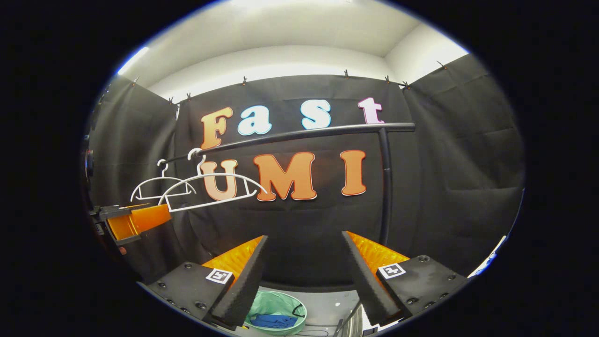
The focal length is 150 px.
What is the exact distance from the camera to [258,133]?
35.31 inches

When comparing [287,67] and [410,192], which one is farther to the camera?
[287,67]

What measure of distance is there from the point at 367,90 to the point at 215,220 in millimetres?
1623

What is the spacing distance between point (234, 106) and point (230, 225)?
973 mm

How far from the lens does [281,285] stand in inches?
38.83

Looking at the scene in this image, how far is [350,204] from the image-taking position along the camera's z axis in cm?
86.3

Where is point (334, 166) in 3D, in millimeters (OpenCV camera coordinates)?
(196, -38, 863)

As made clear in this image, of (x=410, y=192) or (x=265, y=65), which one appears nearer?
(x=410, y=192)

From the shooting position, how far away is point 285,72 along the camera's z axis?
3.302ft

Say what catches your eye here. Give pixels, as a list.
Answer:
- rail (304,133)
- blue garment (272,320)

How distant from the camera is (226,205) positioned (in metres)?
0.905

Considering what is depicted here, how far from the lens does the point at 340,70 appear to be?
101.0 centimetres

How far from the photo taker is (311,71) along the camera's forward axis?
1010 millimetres

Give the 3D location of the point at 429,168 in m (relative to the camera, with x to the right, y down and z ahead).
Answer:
(0.972, -0.033, 0.819)

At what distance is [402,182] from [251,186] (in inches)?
39.60

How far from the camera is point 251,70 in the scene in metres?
1.012

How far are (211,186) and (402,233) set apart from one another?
1.448m
